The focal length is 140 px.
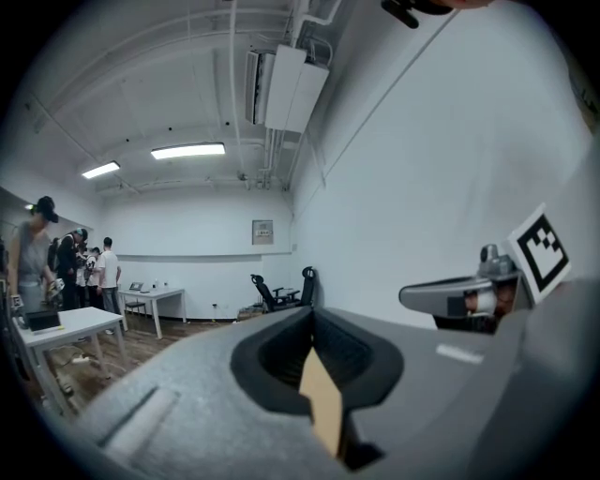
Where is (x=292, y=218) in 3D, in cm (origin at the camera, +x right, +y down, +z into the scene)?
(-28.5, -42.1, 309.1)

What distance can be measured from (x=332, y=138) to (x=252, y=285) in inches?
110.86

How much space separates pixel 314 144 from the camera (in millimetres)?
1717

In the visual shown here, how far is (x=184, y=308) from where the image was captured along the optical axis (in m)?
2.202

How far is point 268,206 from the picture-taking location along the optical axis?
3.007 m

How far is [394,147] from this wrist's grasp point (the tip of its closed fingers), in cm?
90.2

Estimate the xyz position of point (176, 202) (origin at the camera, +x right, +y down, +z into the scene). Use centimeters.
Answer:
(-281.2, -78.9, 243.3)

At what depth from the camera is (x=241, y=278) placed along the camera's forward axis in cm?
267.2

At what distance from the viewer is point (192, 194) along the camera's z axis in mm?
2565

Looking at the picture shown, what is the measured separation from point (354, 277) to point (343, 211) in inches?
21.89

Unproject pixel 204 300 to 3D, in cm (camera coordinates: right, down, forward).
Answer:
(-202.8, 127.0, 238.5)

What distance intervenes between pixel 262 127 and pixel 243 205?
62.69 inches

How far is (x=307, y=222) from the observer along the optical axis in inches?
83.96

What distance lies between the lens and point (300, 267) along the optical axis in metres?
2.478

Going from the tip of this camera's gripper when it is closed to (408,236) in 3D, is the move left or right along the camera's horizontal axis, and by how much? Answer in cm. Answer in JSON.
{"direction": "right", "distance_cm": 49.9}

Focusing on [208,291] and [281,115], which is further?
[208,291]

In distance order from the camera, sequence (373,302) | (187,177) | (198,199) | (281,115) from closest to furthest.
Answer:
(373,302), (281,115), (187,177), (198,199)

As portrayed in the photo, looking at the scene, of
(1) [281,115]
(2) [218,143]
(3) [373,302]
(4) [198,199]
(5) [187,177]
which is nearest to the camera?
(3) [373,302]

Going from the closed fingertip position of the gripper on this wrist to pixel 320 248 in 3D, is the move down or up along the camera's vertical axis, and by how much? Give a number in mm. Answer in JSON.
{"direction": "down", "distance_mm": 78}

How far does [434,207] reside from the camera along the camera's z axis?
47.0 centimetres

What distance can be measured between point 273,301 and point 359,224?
68.59 inches

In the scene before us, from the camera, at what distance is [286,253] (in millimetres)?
2937

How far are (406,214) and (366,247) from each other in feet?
1.206

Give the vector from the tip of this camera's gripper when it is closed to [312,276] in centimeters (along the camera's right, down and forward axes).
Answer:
(9.4, 45.3, 172.6)

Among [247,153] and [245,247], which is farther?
[245,247]

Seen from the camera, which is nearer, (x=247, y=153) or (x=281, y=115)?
(x=281, y=115)

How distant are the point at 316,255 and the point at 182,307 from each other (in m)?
2.931
